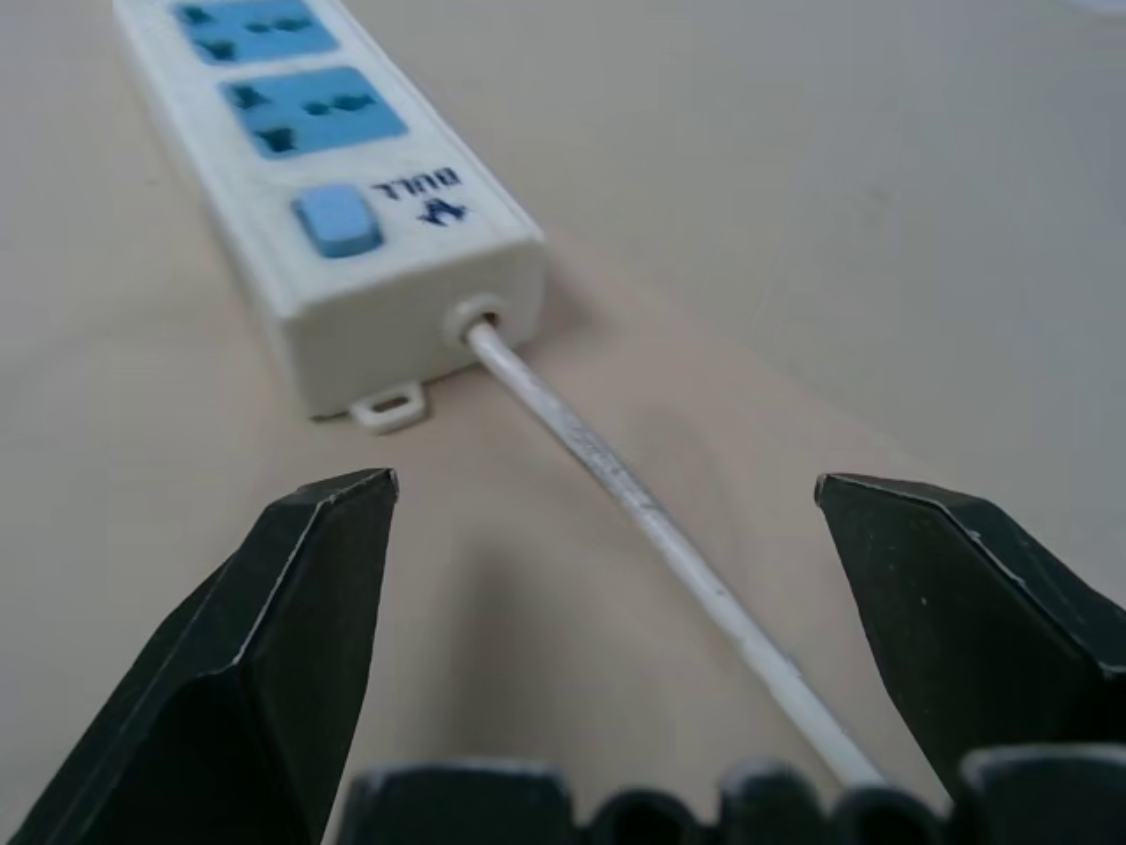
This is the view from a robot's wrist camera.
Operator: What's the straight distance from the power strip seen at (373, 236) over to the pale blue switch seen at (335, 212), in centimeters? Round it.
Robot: 1 cm
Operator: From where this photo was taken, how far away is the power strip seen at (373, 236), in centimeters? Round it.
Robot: 14 cm
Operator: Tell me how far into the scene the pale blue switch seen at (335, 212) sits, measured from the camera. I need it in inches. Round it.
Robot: 5 in
